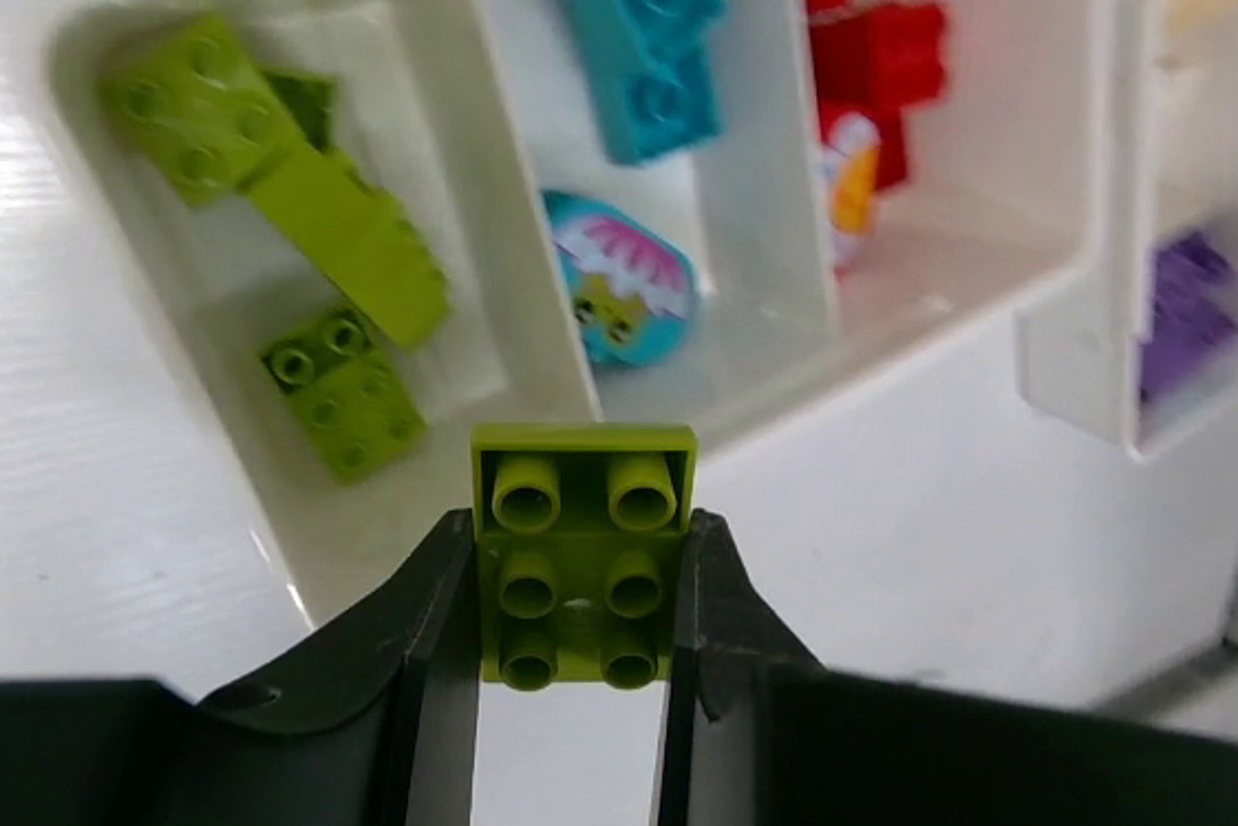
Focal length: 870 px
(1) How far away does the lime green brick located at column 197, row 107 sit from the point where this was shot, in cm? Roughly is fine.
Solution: About 19 centimetres.
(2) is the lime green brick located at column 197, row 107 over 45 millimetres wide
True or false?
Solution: False.
